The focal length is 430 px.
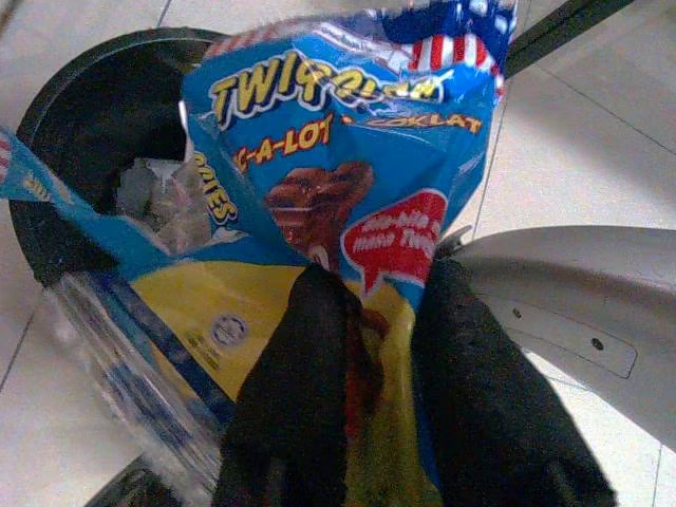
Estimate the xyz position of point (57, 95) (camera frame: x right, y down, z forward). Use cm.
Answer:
(-21.4, -12.1, 32.1)

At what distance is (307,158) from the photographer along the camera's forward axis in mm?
97

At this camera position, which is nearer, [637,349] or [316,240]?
[316,240]

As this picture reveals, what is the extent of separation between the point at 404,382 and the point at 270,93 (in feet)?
0.240

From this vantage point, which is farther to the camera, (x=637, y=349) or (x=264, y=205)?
(x=637, y=349)

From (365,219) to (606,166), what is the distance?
0.963 meters

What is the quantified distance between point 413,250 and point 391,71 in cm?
4.7

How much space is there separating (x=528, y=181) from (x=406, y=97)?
76.6cm

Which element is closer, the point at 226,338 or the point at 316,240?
the point at 316,240

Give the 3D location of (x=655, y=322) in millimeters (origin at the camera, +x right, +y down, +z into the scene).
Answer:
(126, 27, 173)

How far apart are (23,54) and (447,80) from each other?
0.582m

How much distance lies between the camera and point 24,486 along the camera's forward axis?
46.8 cm

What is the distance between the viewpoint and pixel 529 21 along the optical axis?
2.514ft

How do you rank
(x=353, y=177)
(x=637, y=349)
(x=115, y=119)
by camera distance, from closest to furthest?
(x=353, y=177)
(x=637, y=349)
(x=115, y=119)

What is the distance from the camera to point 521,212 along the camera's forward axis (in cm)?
77.0

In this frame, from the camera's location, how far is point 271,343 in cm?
6.8

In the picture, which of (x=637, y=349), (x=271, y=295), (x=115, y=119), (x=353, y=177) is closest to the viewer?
(x=353, y=177)

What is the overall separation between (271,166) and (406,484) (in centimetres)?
7.2

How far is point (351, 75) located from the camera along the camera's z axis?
0.098 meters

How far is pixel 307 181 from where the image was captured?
3.69 inches

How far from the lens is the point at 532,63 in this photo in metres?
0.793

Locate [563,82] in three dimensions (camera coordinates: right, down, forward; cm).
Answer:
(42.5, -33.2, 82.1)

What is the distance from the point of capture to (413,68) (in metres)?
0.094
